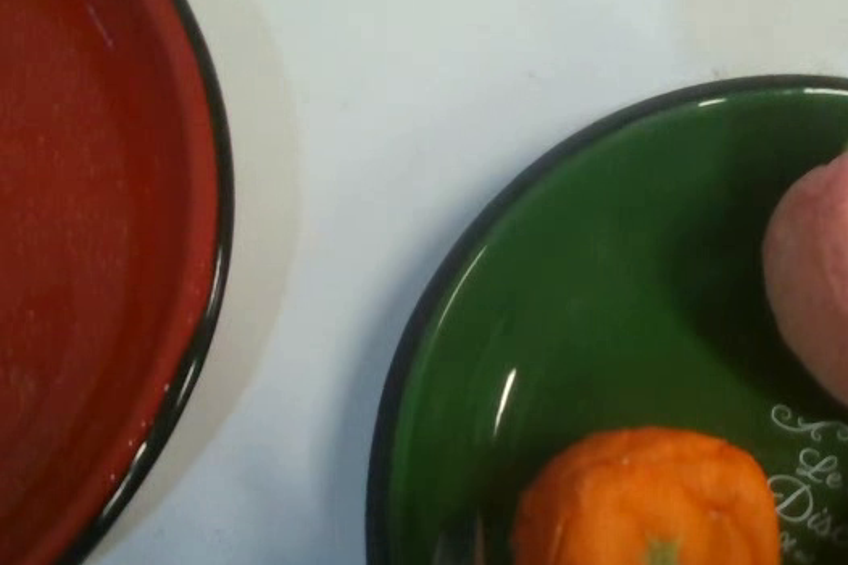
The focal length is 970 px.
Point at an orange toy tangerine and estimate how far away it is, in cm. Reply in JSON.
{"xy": [647, 548], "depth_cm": 19.7}
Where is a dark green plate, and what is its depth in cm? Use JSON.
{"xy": [600, 304], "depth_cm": 25.7}
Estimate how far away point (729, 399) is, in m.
0.259
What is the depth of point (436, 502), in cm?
22.4
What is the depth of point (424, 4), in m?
0.279
